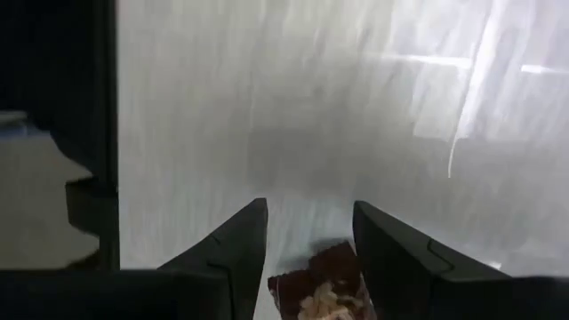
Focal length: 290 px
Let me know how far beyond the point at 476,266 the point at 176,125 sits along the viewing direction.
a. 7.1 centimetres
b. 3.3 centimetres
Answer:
a
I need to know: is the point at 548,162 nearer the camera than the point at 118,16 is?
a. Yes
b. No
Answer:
a
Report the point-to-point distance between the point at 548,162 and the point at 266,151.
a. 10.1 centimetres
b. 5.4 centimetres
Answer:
a
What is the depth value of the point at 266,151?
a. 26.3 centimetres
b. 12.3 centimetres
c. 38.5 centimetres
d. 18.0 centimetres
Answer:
b
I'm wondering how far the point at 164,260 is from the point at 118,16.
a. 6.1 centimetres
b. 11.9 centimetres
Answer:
b
